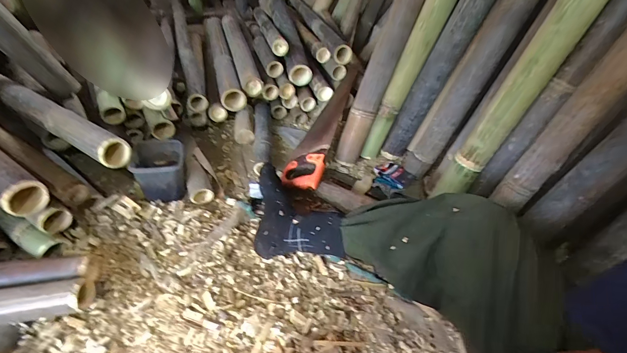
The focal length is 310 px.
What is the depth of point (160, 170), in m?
0.732
